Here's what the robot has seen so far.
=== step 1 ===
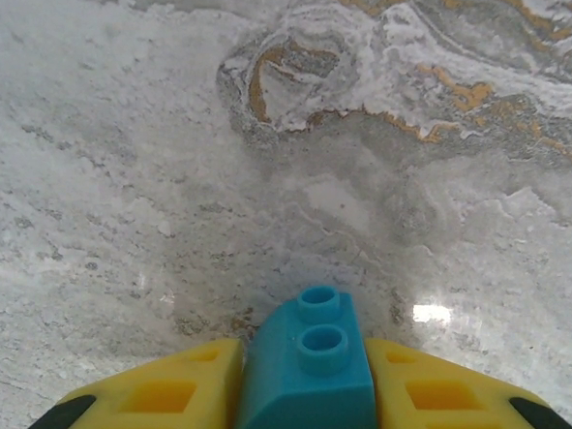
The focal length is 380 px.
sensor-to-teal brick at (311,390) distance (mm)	66
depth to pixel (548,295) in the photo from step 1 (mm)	92
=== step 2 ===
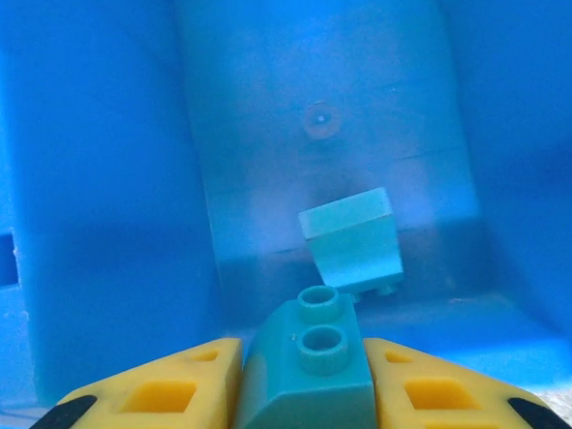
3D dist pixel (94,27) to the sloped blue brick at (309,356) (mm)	123
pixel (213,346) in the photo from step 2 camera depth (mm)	84
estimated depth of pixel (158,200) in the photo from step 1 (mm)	86
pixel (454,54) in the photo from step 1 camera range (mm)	76
